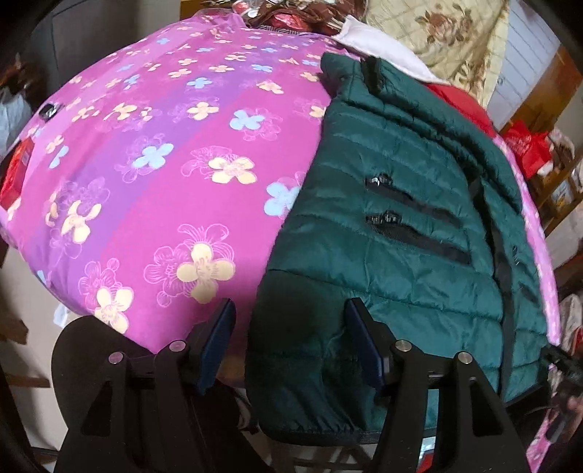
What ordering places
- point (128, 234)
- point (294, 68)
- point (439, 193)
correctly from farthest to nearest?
point (294, 68) → point (439, 193) → point (128, 234)

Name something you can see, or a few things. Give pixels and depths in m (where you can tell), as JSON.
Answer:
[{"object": "white cloth", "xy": [379, 47]}, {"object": "beige flowered quilt", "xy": [448, 40]}, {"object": "dark green quilted puffer jacket", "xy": [401, 226], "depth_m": 0.154}, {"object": "pink flowered bedspread", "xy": [164, 164], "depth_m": 0.168}, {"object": "red garment", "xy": [463, 106]}, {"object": "red bag", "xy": [528, 146]}]

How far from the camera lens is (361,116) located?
213 millimetres

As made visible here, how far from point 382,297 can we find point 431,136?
25.7cm

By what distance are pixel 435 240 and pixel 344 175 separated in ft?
0.299

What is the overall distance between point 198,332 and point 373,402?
3.88 inches

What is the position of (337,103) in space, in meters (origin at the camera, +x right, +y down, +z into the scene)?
(0.054, -0.169, 0.227)

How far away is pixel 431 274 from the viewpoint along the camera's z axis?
0.439ft

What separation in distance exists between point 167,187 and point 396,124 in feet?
0.876

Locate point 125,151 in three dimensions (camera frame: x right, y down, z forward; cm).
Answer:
(-16.8, -9.3, 16.5)

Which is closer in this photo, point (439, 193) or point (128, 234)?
point (128, 234)

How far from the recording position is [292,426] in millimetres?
84

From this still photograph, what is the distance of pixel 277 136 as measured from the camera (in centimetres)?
21.1

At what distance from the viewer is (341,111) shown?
212 mm

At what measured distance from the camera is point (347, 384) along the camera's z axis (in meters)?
0.098

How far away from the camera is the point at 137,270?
0.416 feet

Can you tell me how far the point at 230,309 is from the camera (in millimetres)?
108

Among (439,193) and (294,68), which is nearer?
(439,193)
